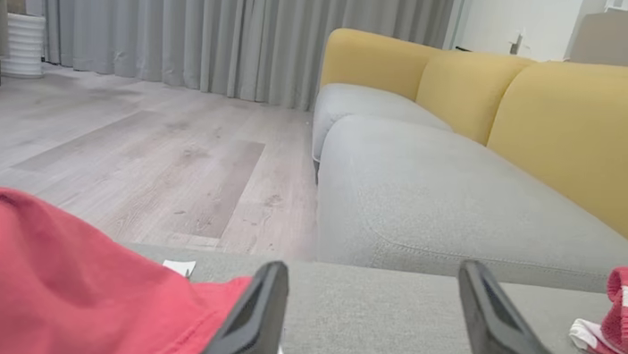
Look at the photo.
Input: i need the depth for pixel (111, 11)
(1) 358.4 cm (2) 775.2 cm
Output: 1
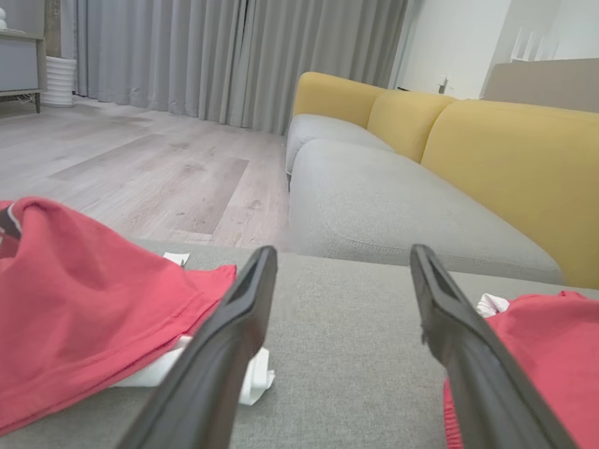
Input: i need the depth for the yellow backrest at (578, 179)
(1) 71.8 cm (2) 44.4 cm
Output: 1
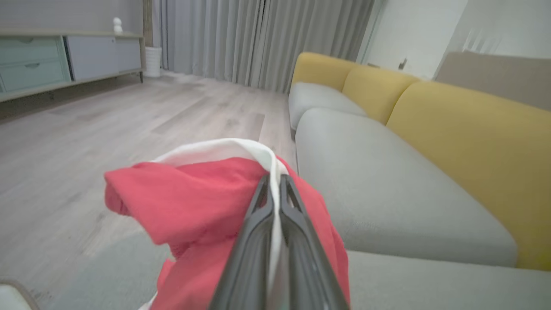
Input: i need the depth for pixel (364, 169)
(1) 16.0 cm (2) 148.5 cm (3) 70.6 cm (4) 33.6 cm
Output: 3
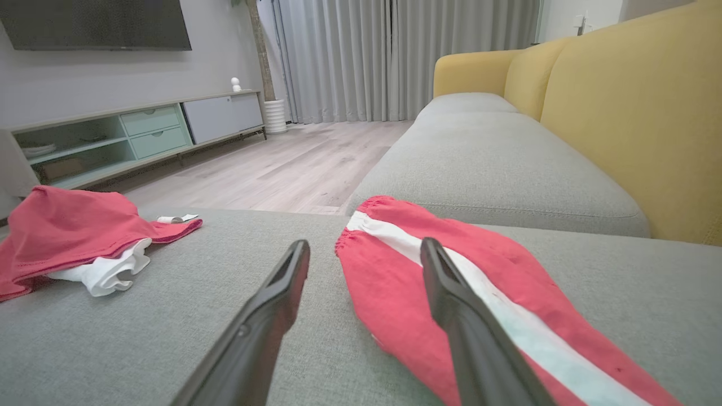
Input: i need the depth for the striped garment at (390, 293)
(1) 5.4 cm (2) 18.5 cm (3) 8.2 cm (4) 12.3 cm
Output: 2
